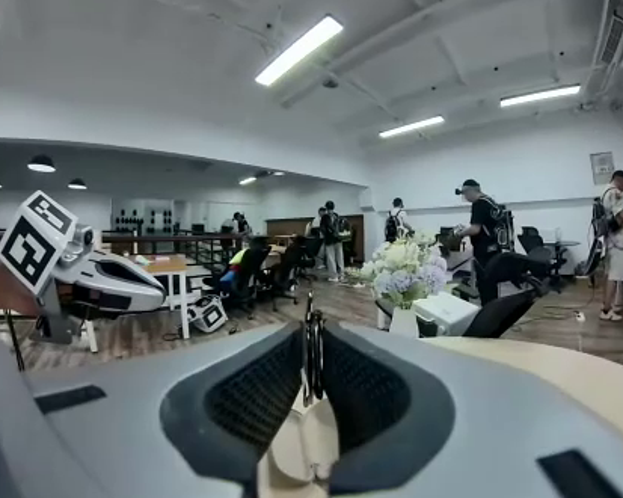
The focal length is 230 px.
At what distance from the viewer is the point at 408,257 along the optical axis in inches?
17.72

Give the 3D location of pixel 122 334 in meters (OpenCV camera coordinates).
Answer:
(-1.828, 0.902, 1.858)

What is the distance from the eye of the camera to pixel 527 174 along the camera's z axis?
282.2 cm

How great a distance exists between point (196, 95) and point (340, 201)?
416.2 cm

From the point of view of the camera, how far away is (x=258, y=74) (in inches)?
74.30

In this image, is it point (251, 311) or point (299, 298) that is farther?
point (299, 298)

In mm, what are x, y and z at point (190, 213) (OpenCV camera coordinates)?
(-2660, -715, 4639)

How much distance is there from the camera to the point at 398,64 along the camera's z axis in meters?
2.36

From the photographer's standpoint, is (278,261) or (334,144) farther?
(334,144)

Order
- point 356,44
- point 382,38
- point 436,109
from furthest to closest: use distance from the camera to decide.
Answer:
point 436,109
point 356,44
point 382,38

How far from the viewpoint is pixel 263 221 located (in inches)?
214.11

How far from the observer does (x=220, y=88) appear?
8.794 ft

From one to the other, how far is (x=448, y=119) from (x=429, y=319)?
158.38 inches

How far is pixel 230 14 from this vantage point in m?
1.65

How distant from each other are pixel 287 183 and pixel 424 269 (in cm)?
533.6

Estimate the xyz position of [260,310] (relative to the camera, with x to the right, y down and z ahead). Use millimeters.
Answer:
(-641, 777, 2852)

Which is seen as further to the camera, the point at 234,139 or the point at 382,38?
the point at 234,139

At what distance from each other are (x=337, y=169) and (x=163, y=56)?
3604mm

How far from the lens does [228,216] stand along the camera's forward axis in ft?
16.27

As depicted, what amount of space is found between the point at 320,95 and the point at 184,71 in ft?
7.02

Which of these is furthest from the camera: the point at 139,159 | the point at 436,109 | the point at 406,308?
the point at 139,159

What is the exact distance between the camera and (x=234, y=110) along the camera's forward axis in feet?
9.55

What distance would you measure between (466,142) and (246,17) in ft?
13.64
